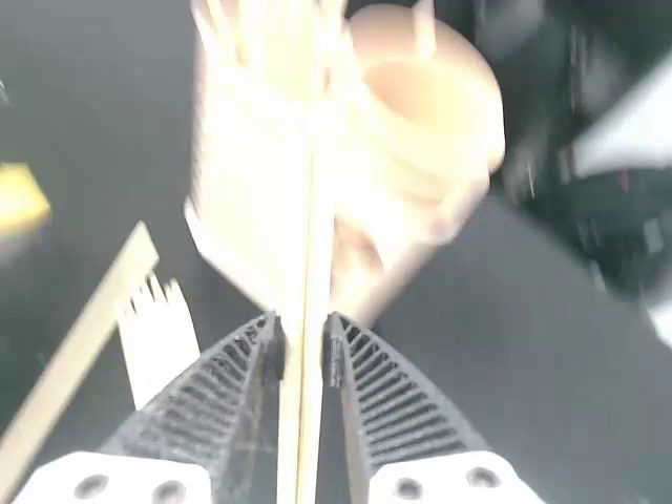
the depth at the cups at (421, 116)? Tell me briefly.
23.5 cm.
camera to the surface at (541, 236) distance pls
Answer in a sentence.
It's about 45.4 cm away.
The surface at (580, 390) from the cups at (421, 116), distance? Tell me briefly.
27.8 cm or so.
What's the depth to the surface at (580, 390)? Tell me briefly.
Approximately 38.2 cm.
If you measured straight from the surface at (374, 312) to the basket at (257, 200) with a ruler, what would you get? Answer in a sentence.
I get 14.0 cm.
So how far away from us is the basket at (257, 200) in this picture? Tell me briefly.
Depth: 27.3 cm.
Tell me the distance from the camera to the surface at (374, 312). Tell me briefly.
36.2 cm, roughly.
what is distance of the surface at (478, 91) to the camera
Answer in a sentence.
The depth is 22.4 cm.
